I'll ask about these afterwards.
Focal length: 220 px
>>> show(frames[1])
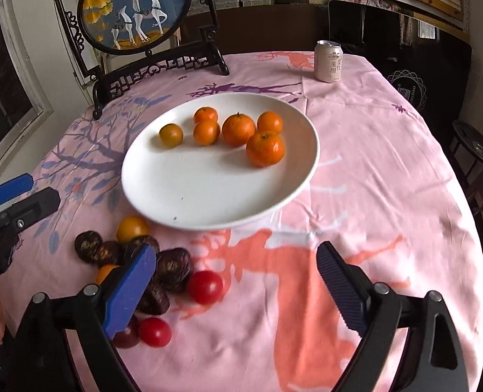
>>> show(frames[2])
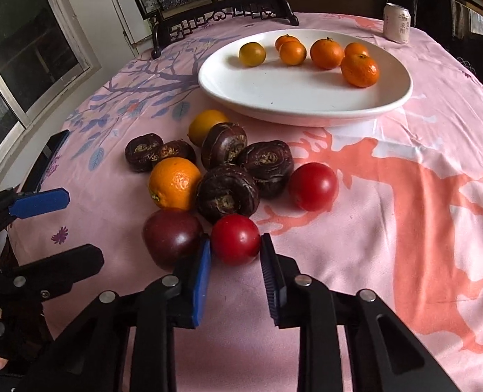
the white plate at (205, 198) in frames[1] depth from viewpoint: 242 mm.
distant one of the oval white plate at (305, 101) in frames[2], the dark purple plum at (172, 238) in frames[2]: The oval white plate.
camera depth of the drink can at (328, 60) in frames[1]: 363 mm.
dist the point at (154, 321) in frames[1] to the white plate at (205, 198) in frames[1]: 142 mm.
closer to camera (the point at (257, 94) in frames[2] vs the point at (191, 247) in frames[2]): The point at (191, 247) in frames[2].
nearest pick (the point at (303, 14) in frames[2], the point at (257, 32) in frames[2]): The point at (257, 32) in frames[2].
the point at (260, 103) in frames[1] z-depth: 321 mm.
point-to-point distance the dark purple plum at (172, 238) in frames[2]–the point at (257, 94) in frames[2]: 179 mm.
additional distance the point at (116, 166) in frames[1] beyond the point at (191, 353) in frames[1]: 166 mm.
